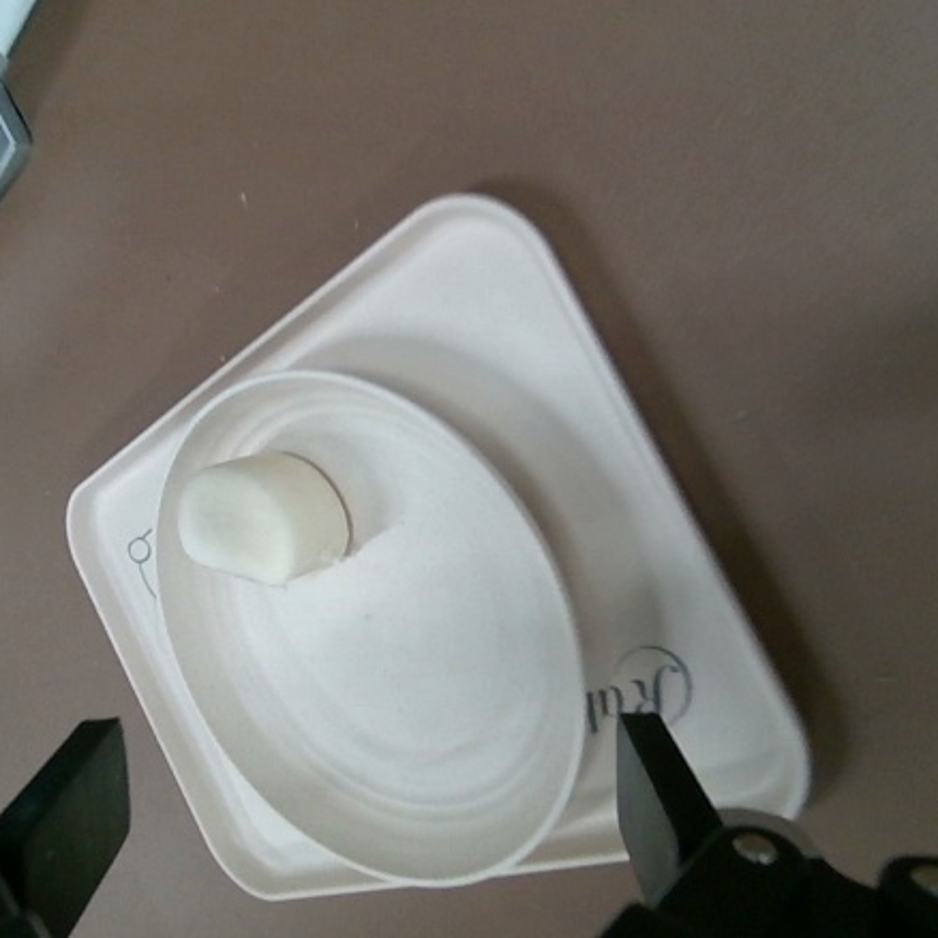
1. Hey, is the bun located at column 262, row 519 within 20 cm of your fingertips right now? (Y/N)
Y.
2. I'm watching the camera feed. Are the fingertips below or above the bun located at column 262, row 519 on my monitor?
Below.
